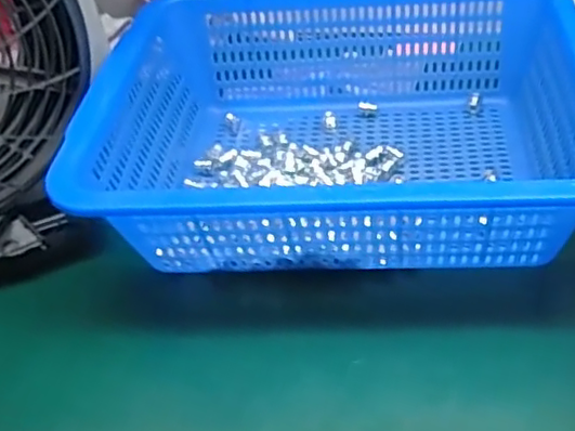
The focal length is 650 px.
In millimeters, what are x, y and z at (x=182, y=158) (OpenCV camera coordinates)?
(-85, -47, 549)

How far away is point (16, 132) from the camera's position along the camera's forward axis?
0.530m

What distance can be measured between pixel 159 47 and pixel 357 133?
17.9 centimetres

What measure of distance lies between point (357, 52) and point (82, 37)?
22.9cm

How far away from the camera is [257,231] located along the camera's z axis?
419mm

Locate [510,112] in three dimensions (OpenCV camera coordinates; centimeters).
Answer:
(19.4, -9.0, 54.9)

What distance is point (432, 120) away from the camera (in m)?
0.564

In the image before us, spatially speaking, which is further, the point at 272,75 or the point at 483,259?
the point at 272,75

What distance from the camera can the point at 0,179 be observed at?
543 millimetres

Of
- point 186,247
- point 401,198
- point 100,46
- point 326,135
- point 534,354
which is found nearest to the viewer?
point 401,198

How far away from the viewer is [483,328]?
415mm

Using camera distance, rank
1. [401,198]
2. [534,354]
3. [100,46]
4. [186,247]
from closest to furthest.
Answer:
[401,198]
[534,354]
[186,247]
[100,46]

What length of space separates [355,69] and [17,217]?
0.300 m

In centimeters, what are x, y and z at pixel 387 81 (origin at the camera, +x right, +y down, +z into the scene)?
(9.0, -12.1, 58.1)

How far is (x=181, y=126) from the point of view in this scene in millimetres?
561

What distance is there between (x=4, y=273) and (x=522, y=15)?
1.453 ft

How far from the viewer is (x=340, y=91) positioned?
58.6 cm

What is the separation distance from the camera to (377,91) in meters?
0.583

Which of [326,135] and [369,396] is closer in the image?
[369,396]

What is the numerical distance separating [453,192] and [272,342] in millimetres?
161

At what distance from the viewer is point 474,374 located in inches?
15.60

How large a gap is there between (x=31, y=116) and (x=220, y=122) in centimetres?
15.5

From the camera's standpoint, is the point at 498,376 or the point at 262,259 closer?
the point at 498,376
